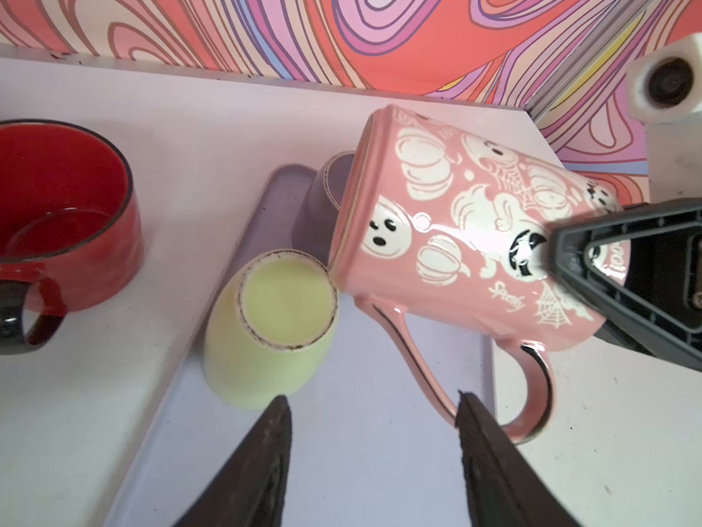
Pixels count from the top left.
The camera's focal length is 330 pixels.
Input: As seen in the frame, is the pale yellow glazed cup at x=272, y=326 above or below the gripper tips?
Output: above
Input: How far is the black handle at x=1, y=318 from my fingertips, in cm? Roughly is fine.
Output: 19
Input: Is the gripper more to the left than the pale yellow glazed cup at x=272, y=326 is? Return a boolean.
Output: false
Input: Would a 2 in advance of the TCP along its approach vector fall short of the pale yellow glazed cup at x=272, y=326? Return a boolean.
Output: true
